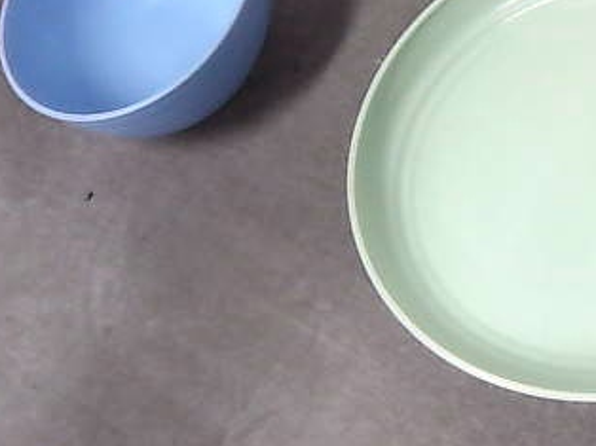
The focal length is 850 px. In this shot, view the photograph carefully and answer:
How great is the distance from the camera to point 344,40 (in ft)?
1.40

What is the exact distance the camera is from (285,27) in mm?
445

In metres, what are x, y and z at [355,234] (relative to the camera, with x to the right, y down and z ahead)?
(0.024, 0.005, 0.353)

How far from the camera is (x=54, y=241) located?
0.45m

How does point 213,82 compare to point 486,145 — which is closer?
point 486,145

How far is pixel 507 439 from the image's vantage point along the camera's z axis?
1.045 feet

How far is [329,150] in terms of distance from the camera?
405mm

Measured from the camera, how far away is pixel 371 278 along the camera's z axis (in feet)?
1.13

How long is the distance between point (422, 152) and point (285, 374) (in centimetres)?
11.4

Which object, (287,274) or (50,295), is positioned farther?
(50,295)

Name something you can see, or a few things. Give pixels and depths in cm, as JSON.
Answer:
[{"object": "bowl", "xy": [133, 0], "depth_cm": 47.1}]

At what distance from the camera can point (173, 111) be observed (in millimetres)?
389

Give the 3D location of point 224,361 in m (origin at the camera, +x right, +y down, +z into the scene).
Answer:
(-0.033, 0.062, 0.383)

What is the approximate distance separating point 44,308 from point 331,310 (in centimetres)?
15.3

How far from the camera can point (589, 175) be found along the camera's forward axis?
342 mm

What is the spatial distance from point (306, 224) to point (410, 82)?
0.260ft

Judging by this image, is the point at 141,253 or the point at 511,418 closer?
the point at 511,418

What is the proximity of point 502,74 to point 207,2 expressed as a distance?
0.520ft
